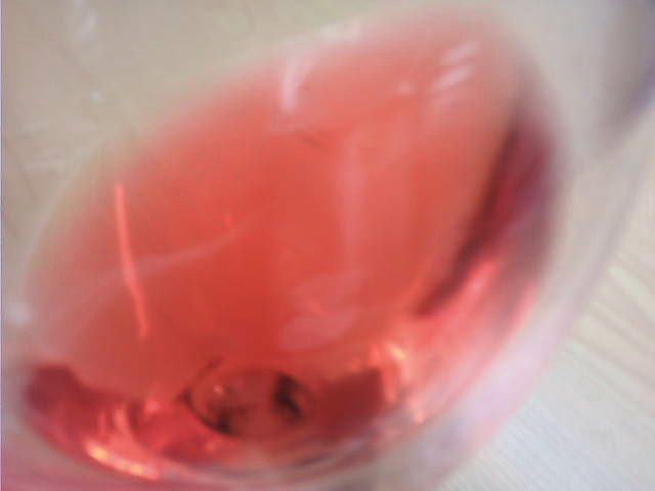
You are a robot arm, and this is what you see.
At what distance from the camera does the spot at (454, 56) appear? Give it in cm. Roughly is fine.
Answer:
35 centimeters.
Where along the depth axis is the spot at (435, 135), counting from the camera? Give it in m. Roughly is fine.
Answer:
0.31 meters.
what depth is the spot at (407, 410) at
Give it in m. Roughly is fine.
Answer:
0.18 meters.
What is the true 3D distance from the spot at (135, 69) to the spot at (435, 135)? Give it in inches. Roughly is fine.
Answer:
8 inches.
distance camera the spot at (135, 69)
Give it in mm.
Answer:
299 millimeters.
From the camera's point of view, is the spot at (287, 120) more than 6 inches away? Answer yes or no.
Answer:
Yes.
